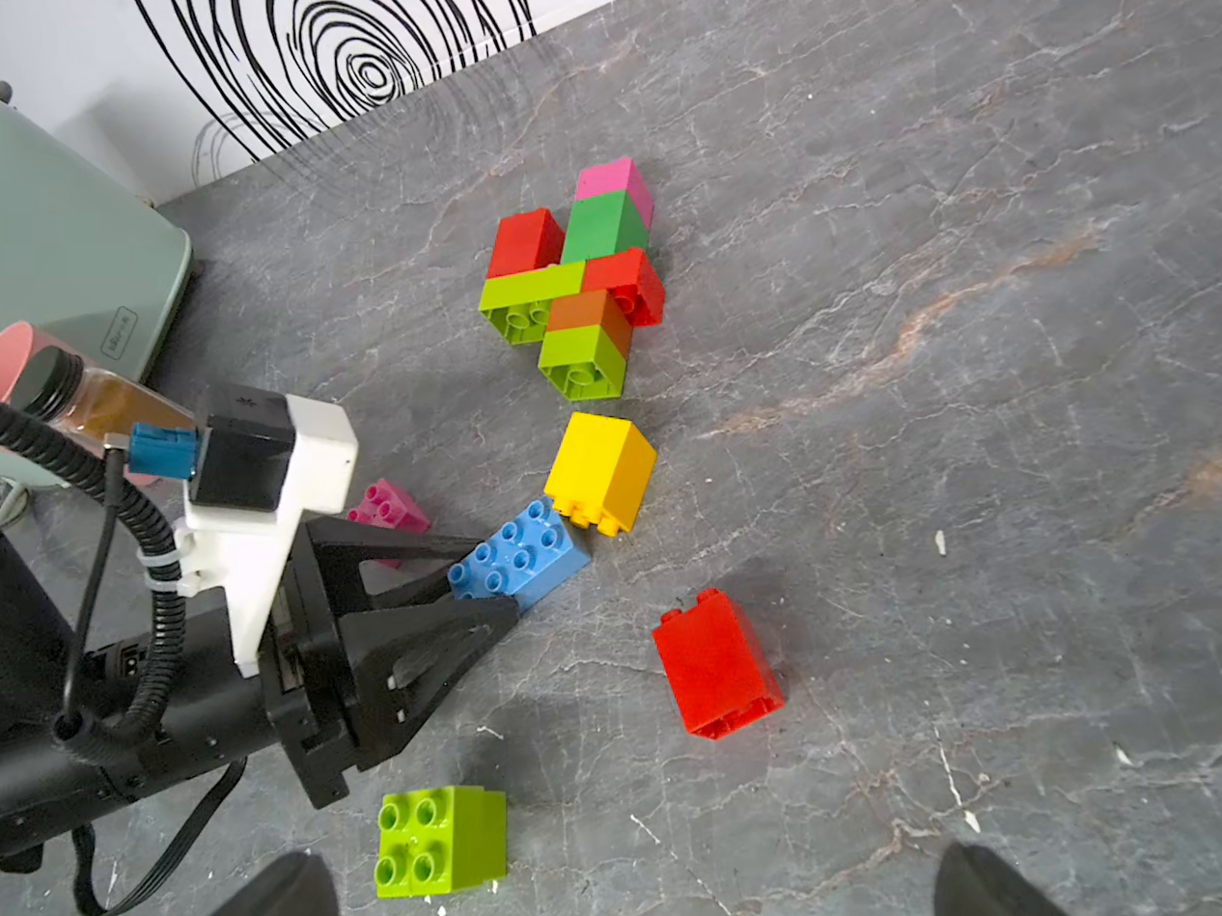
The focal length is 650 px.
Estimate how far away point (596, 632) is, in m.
0.292
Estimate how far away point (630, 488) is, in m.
0.290
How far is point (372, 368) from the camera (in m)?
0.423
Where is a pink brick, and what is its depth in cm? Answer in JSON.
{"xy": [389, 507], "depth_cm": 34.5}
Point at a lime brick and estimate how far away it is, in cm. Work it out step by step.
Pixel: (442, 840)
Opposite edges: (380, 843), (507, 843)
Span in the image = 507 - 380 = 127 px
Actual span ~ 4.7 cm
Distance from the camera = focal length * actual span / span in the image = 650 * 4.7 / 127 = 24.1 cm
